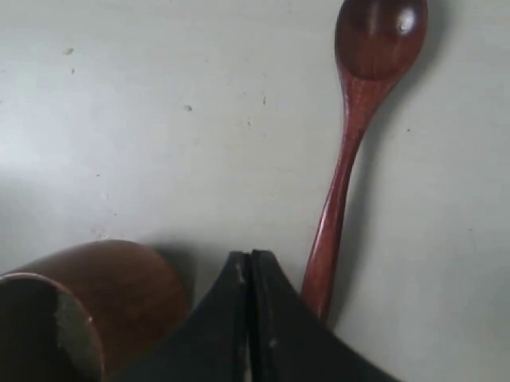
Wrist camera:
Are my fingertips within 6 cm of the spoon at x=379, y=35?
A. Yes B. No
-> B.
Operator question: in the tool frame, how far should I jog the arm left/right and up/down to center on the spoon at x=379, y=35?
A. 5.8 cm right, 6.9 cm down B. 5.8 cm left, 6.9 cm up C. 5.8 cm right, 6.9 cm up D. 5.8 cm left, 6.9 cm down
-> C.
